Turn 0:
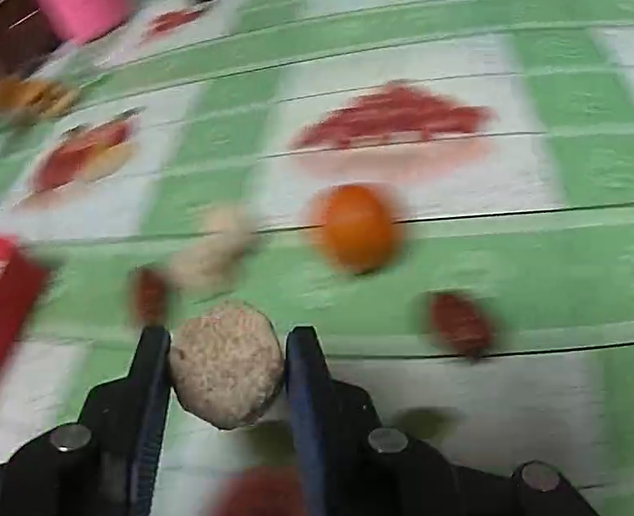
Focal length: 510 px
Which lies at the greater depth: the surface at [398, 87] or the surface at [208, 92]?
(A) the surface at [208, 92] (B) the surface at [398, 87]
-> (A)
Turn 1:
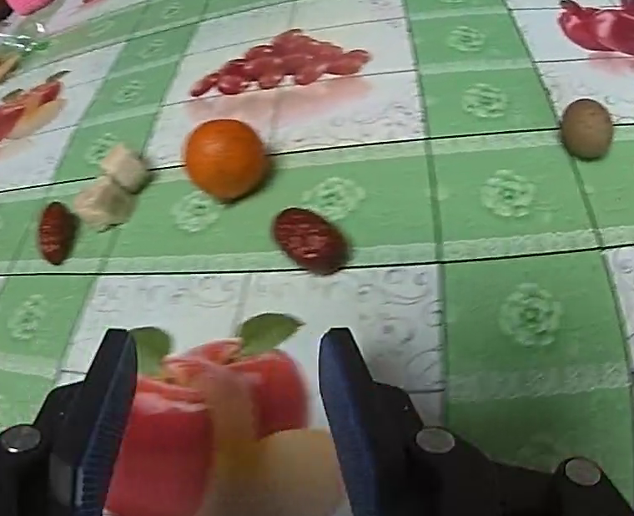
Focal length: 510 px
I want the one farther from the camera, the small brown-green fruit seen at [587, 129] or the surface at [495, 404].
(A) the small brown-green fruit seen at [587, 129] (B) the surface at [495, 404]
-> (A)
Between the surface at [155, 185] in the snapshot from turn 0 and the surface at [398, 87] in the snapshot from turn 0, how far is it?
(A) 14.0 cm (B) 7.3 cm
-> (A)
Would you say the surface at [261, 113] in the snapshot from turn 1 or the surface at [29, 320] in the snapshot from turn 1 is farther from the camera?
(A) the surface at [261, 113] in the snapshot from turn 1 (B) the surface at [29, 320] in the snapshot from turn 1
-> (A)
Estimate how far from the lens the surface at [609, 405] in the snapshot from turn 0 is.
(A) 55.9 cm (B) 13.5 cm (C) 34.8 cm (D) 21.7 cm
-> (B)
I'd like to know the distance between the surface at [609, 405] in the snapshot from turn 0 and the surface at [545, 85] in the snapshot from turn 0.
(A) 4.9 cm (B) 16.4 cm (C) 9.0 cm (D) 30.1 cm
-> (B)
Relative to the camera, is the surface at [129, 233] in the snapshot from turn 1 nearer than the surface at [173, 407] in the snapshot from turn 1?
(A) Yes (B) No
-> (B)
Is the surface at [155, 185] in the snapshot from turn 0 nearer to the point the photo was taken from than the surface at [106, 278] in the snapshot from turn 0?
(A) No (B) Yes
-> (A)
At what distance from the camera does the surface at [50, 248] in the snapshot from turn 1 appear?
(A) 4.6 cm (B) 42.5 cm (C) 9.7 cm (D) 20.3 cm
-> (D)
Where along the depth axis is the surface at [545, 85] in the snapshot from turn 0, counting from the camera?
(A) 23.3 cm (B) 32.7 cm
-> (A)
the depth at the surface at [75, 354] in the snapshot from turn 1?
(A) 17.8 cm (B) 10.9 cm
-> (A)
